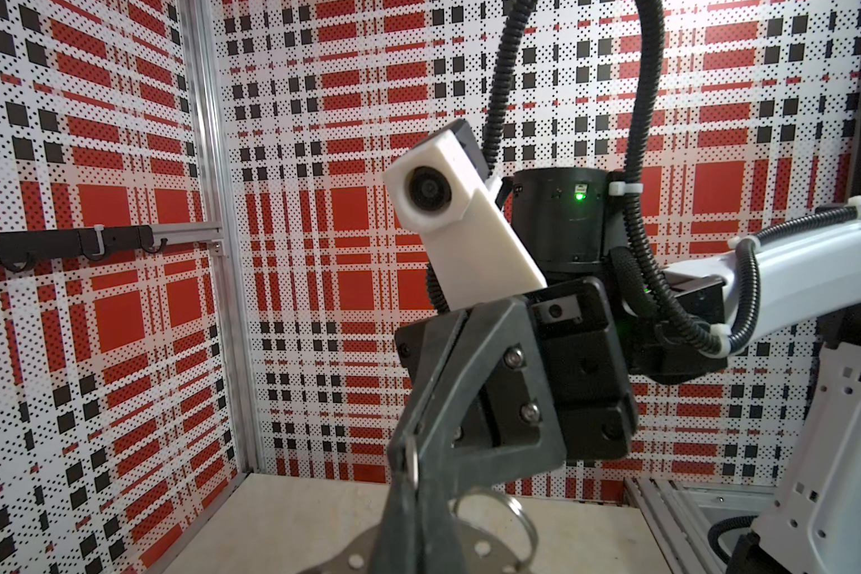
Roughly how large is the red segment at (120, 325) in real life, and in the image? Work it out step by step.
Real size ≈ 6.9 cm
Edge pixels: (116, 295), (123, 345)
Size in pixels = sqrt((123 - 116)^2 + (345 - 295)^2) = 50 px
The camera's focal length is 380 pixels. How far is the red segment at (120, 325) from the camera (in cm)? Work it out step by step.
Depth = focal length * real size / size in pixels = 380 * 6.9 / 50 = 52.4 cm
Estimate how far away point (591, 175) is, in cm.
21.1
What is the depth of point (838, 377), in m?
0.32
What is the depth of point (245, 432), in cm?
78.2
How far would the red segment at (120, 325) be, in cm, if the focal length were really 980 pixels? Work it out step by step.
Depth = focal length * real size / size in pixels = 980 * 6.9 / 50 = 135.2 cm
